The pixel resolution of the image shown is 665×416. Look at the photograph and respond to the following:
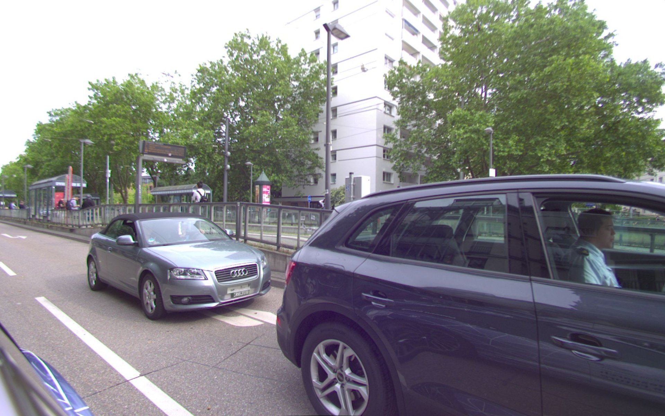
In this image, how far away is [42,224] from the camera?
22.7 meters

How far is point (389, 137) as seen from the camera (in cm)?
3523

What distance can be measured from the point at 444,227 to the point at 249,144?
38035 millimetres

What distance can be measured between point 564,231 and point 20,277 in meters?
9.83

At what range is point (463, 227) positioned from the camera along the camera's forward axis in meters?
1.80

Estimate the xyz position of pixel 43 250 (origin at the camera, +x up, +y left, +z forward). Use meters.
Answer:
(-1.53, 10.24, 12.49)

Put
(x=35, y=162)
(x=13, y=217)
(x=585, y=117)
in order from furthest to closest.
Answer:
(x=35, y=162) > (x=13, y=217) > (x=585, y=117)

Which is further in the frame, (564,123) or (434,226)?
(564,123)

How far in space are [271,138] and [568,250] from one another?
36264mm

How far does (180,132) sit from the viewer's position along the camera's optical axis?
36.4m

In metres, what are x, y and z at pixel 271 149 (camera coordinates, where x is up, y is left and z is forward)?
(5.91, 5.99, 36.73)

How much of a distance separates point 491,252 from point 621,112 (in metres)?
35.3

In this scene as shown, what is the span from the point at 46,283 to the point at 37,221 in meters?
23.1

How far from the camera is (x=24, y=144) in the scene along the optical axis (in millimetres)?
69571

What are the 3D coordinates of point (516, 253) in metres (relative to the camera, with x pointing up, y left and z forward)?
(-0.39, -1.65, 3.00)

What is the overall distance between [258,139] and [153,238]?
105 feet

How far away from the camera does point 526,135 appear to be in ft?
91.5

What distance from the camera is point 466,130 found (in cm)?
2556

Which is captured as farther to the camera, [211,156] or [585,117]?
[211,156]

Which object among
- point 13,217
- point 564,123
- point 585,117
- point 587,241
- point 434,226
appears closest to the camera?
point 434,226

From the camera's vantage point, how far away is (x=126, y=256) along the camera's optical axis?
206 inches

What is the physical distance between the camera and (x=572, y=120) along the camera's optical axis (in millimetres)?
26762

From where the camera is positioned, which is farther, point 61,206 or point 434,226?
point 61,206
